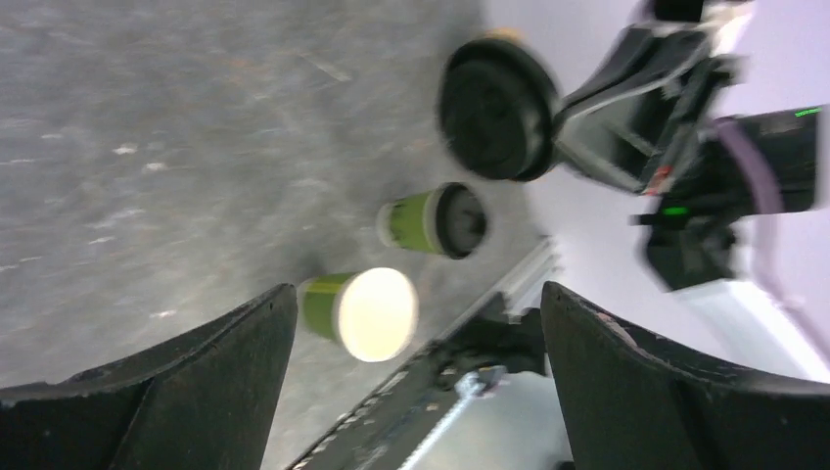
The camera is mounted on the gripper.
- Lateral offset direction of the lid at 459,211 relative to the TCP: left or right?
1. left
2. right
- 2
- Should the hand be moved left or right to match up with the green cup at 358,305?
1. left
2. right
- 1
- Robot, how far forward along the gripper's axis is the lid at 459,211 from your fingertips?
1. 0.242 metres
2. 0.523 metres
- 1
